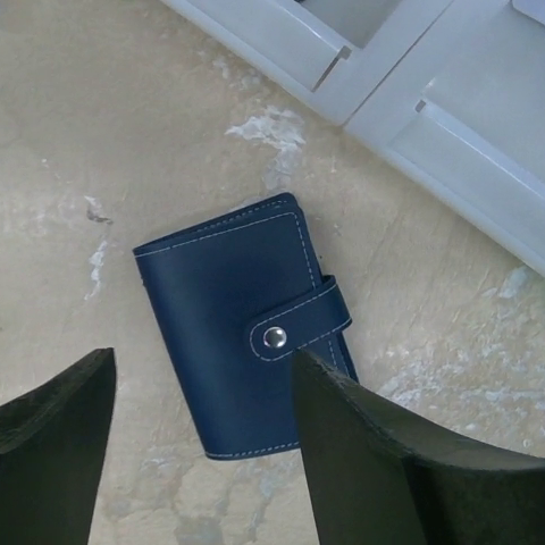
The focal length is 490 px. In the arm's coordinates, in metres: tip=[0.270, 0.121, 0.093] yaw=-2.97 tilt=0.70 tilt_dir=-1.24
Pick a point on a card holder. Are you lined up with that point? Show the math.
Card holder: pixel (250, 307)
Where the gripper would land, going straight down: (223, 320)
Offset right in the picture: about 0.011 m
Offset up in the picture: about 0.007 m
Picture right, in the arm's axes = (cos(yaw), sin(yaw)) = (cos(-2.97), sin(-2.97)) = (-0.985, -0.171)
Picture up, in the arm's axes = (-sin(yaw), cos(yaw)) = (0.171, -0.985)
Move = offset right * picture right + offset up * picture up = 0.011 * (-0.985, -0.171) + 0.007 * (0.171, -0.985) = (-0.010, -0.009) m
Goal = tip + move = (0.270, 0.121) + (-0.010, -0.009) = (0.260, 0.112) m
Distance to move = sqrt((-0.010)^2 + (-0.009)^2) = 0.013 m
Lined up (within 0.02 m)? 0.013 < 0.02, so yes
